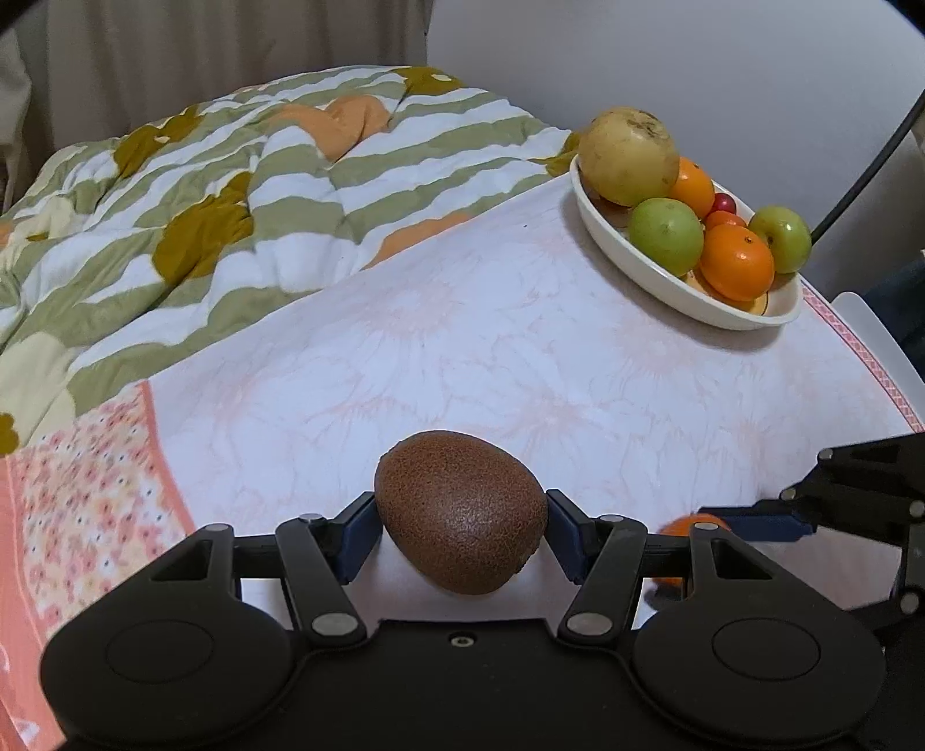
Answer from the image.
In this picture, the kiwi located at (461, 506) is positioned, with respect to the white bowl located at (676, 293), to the left.
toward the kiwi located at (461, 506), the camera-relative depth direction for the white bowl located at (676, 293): closer
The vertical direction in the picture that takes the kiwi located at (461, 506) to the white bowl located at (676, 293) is up.
